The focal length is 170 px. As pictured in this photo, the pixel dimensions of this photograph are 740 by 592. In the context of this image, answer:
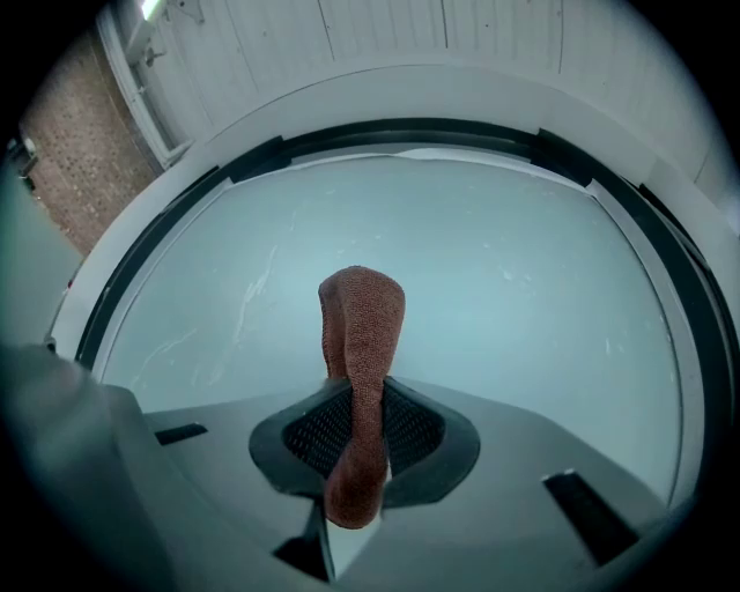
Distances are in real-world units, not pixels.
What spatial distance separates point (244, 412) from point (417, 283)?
0.244 metres

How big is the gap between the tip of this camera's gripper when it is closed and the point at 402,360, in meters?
0.065

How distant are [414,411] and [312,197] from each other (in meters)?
0.445

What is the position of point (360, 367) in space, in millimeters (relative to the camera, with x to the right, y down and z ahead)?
(-6, 41, 92)

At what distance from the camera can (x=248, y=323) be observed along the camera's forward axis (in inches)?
8.24

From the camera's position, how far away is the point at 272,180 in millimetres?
542

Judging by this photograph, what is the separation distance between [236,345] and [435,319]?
9.82 inches

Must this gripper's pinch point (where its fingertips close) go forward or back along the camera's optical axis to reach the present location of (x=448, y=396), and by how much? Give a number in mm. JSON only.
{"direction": "forward", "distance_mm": 31}

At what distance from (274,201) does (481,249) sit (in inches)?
19.62

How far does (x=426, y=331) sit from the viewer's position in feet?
0.555

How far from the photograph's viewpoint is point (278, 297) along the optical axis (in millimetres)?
224

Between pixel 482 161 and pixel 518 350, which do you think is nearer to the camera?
pixel 518 350

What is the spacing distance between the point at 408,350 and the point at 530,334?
0.134m

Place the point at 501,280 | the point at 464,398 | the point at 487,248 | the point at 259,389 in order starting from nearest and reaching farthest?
the point at 464,398, the point at 259,389, the point at 501,280, the point at 487,248

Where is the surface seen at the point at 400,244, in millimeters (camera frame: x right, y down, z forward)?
(43, -70, 239)

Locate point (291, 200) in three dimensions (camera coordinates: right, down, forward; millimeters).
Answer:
(-198, -236, 389)

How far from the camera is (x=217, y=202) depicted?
23.47 inches

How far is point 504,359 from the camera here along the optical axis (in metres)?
0.139

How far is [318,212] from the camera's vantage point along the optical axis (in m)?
0.327

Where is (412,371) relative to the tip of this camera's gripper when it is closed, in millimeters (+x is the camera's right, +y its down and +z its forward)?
(46, 19, 44)

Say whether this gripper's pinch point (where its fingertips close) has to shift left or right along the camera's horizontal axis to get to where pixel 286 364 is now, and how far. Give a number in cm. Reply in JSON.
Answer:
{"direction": "left", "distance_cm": 8.5}

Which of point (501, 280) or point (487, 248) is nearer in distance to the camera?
point (501, 280)

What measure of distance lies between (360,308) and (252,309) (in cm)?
20.2

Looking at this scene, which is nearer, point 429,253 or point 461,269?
point 461,269

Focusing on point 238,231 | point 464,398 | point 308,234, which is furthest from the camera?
point 238,231

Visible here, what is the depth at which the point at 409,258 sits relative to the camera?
223 millimetres

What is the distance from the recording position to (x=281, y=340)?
0.618 feet
